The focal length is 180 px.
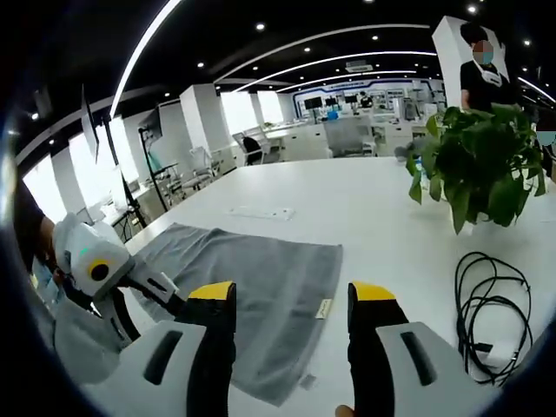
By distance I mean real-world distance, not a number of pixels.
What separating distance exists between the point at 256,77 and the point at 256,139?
363.9 cm

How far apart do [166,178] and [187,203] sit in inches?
67.46

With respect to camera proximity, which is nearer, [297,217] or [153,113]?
[297,217]

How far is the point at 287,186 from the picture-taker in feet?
2.562

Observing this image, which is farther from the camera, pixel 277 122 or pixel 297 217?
pixel 277 122

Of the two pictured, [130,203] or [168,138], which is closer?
[130,203]

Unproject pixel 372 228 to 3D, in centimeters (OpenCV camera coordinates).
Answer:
(20.5, 6.3, 40.8)

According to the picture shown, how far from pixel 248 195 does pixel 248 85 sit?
591.9cm

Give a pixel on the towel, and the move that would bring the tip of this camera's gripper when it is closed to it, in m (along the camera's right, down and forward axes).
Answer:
[252, 278], offset (-0.084, 0.103, 0.230)

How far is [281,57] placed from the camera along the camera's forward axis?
12.276ft

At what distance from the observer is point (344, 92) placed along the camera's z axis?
17.255ft

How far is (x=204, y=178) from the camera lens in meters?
3.090

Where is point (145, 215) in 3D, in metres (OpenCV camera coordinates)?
(-2.527, 0.231, 2.557)

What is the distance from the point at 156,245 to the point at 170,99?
17.726 ft

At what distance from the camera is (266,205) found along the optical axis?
0.655 m

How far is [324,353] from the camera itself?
0.191m

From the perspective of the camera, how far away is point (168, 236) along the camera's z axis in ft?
1.969

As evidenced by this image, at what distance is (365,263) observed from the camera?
0.324 meters
